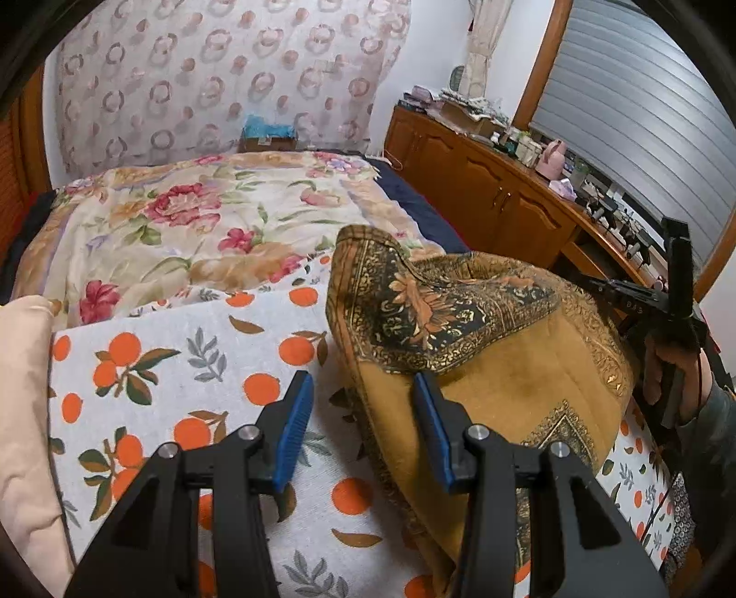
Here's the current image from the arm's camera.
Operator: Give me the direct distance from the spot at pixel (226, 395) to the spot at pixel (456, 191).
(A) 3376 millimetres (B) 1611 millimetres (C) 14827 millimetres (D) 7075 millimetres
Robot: (B) 1611 millimetres
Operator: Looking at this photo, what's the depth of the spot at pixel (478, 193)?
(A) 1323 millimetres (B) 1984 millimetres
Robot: (A) 1323 millimetres
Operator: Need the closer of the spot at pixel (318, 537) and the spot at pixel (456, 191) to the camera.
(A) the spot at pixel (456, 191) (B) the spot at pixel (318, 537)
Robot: (B) the spot at pixel (318, 537)
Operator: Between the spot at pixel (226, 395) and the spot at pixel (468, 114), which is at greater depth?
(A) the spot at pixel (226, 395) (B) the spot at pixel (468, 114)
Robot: (B) the spot at pixel (468, 114)
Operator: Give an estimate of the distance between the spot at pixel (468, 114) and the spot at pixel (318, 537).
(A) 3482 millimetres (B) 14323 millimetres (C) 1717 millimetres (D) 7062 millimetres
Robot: (C) 1717 millimetres
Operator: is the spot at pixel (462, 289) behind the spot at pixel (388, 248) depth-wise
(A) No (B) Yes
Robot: (B) Yes
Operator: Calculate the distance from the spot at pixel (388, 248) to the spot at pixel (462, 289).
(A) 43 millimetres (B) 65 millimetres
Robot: (B) 65 millimetres
